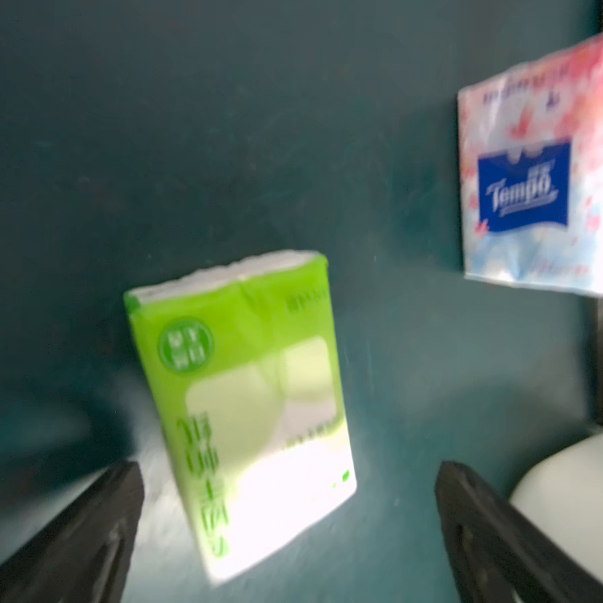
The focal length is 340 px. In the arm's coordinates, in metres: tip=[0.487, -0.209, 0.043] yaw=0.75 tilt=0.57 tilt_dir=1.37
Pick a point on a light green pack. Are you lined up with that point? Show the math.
Light green pack: pixel (246, 408)
Going straight down, the gripper lands at: (292, 484)
Offset right in the picture ≈ -0.014 m
Offset up in the picture ≈ 0.026 m
Picture right, in the arm's axes = (cos(yaw), sin(yaw)) = (cos(0.75), sin(0.75)) = (0.732, 0.682)
Picture up, in the arm's axes = (-sin(yaw), cos(yaw)) = (-0.682, 0.732)
Move = offset right × picture right + offset up × picture up = -0.014 × (0.732, 0.682) + 0.026 × (-0.682, 0.732) = (-0.028, 0.009) m
Target = tip + move = (0.487, -0.209) + (-0.028, 0.009) = (0.459, -0.200) m
Length of the move = √((-0.028)² + 0.009²) = 0.029 m
Lined up (within 0.02 m)? 0.029 ≥ 0.02, so no
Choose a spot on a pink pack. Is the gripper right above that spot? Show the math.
Pink pack: pixel (545, 177)
Going straight down, the gripper lands at: (292, 484)
Offset right in the picture ≈ 0.092 m
Offset up in the picture ≈ 0.084 m
Picture right, in the arm's axes = (cos(yaw), sin(yaw)) = (cos(0.75), sin(0.75)) = (0.732, 0.682)
Picture up, in the arm's axes = (-sin(yaw), cos(yaw)) = (-0.682, 0.732)
Move = offset right × picture right + offset up × picture up = 0.092 × (0.732, 0.682) + 0.084 × (-0.682, 0.732) = (0.010, 0.124) m
Target = tip + move = (0.487, -0.209) + (0.010, 0.124) = (0.497, -0.085) m
Length of the move = √(0.010² + 0.124²) = 0.124 m
Lined up (within 0.02 m)? 0.124 ≥ 0.02, so no
